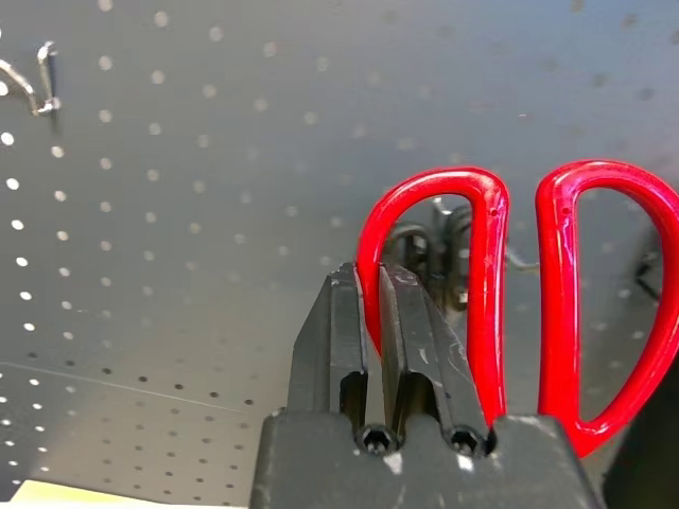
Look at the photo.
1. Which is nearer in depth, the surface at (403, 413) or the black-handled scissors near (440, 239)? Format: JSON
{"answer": "surface at (403, 413)"}
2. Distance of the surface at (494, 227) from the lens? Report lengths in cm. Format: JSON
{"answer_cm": 11.1}
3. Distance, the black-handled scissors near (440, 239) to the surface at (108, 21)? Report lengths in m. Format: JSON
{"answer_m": 0.178}
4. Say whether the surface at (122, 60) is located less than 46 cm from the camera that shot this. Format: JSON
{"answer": true}
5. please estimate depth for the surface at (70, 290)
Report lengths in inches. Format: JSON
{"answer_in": 9.4}
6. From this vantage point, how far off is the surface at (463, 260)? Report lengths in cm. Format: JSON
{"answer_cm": 19.5}
